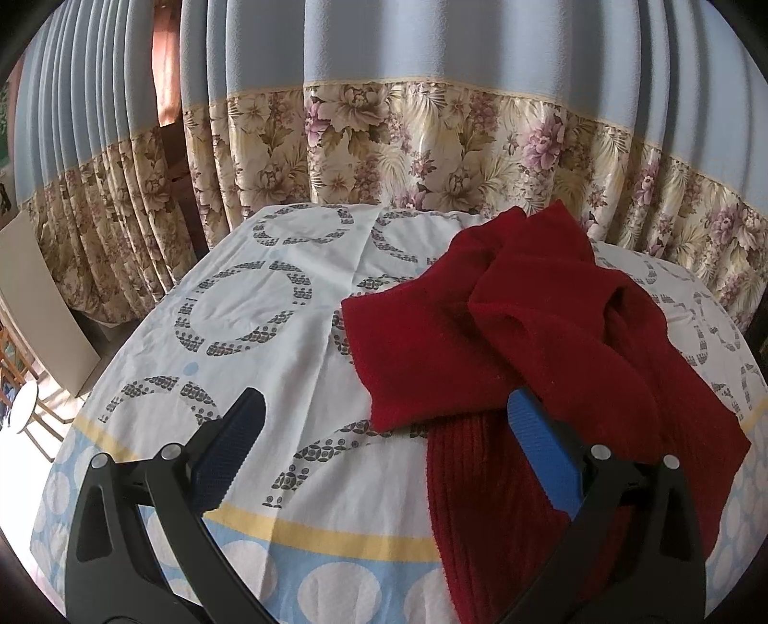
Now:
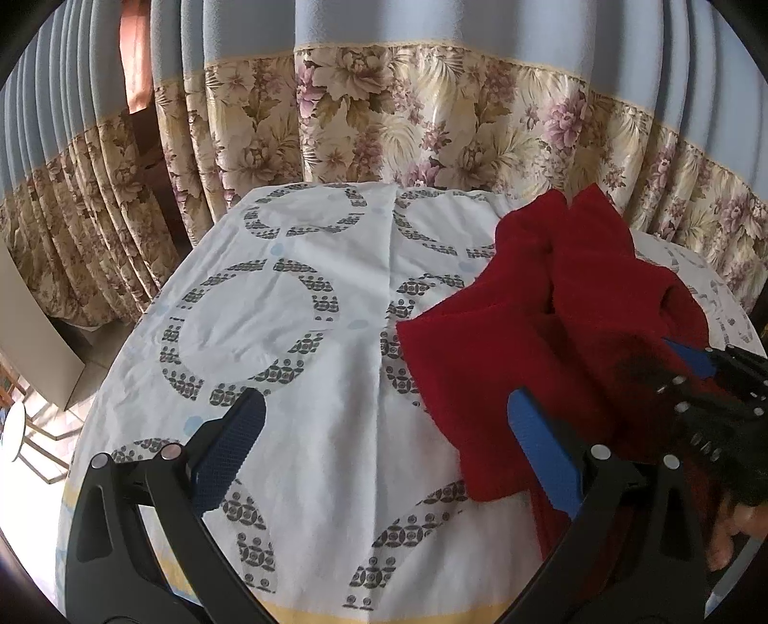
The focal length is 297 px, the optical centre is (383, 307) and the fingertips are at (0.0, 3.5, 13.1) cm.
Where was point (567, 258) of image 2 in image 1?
[504, 261]
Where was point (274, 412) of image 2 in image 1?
[249, 361]
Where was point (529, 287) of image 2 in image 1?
[457, 281]
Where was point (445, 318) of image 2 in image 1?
[373, 300]
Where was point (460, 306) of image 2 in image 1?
[396, 294]
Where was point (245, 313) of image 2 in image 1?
[242, 298]
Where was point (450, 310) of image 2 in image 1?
[381, 295]
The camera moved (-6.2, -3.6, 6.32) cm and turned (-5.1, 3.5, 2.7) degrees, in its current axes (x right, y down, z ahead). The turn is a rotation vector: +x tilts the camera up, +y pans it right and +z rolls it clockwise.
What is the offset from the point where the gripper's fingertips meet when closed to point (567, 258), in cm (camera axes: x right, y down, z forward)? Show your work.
Same point in image 1: (504, 261)
Lens distortion: too large to triangulate
Depth ~ 22.6 cm
Right of the camera ~ 16.4 cm
Down from the camera ~ -4.3 cm
From the fingertips = (right, down, depth) - fingertips = (16.4, -4.3, 22.6) - (0.0, 3.5, 13.1) = (16.4, -7.8, 9.5) cm
Between the fingers? no
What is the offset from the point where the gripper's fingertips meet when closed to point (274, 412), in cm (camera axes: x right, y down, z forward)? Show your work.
Same point in image 1: (249, 361)
Lens distortion: small
With the camera's turn undone = (249, 361) rotated by (5.1, -3.5, -2.7) degrees = (231, 342)
Disparity in y = 342 - 412 = -70 px
Pixels from centre = 342 - 307 = 35 px
Depth = (focal length * move down - pixels from centre * move ahead) / disparity = (297 * (-3.6) - 35 * 6.32) / (-70) = (-1069.2 - 221.2) / (-70) = -1290.4 / (-70) = 18.4 cm
Right of the camera ~ -7.4 cm
Down from the camera ~ 7.2 cm
From the fingertips = (right, down, depth) - fingertips = (-7.4, 7.2, 18.4) - (0.0, 3.5, 13.1) = (-7.4, 3.7, 5.3) cm
Between the fingers? no
